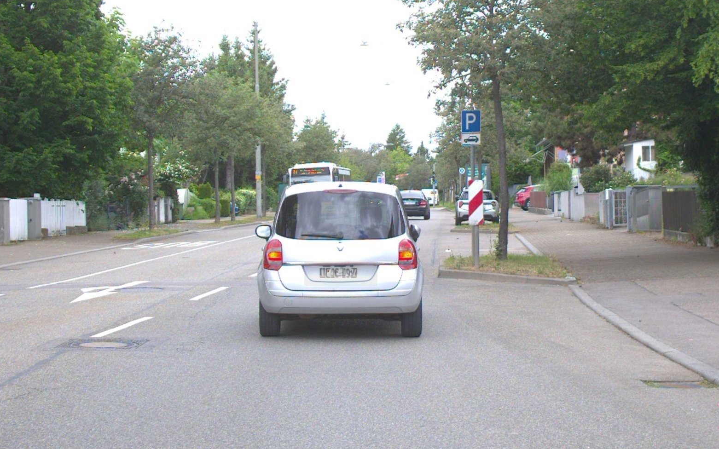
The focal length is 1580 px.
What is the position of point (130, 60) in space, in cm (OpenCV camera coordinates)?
(-754, -538, 5196)

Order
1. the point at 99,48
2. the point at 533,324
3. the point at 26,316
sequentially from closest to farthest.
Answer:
the point at 533,324 → the point at 26,316 → the point at 99,48

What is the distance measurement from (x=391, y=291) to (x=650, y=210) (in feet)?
96.7

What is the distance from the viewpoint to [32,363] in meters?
14.0

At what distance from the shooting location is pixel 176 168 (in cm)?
7203

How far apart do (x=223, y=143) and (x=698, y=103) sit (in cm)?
4156

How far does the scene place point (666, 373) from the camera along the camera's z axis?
13.3m

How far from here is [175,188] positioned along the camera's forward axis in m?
72.9

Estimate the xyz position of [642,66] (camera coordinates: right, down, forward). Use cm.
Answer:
(462, -257, 2574)

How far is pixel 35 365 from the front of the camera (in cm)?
1373

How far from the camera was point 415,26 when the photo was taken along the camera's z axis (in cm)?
2737

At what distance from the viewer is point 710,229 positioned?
32536 millimetres

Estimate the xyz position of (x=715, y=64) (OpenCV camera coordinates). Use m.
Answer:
(5.36, -2.40, 23.77)

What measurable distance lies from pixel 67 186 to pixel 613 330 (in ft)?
117

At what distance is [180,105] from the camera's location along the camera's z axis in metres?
54.3

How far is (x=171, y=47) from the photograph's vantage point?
53.4 m

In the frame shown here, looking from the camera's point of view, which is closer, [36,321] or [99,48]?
[36,321]

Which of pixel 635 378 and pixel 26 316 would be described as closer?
pixel 635 378

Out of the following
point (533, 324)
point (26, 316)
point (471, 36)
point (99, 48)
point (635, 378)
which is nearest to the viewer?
point (635, 378)

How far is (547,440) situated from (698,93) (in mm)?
20655

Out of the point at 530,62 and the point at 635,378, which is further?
the point at 530,62

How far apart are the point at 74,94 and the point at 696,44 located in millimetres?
25698

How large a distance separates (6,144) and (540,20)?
83.0ft
